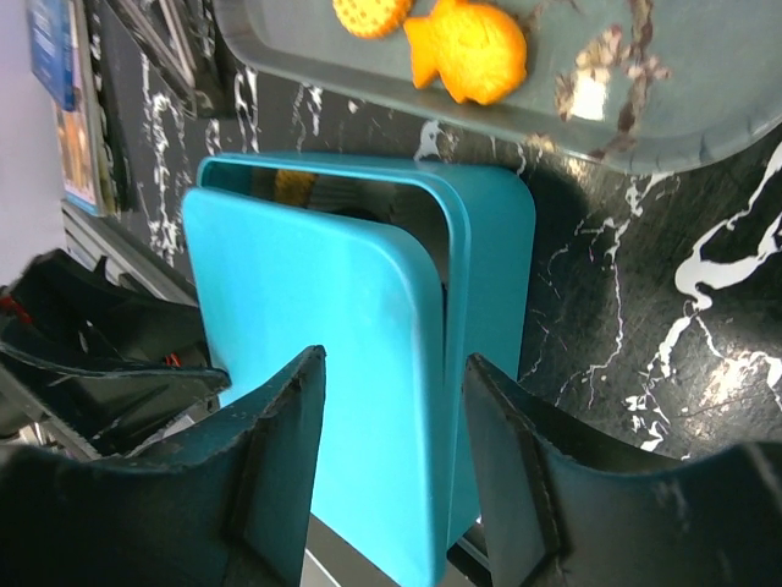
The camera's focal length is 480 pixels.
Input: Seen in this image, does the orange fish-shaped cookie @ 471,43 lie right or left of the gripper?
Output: right
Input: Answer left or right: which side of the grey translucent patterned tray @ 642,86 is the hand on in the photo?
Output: left
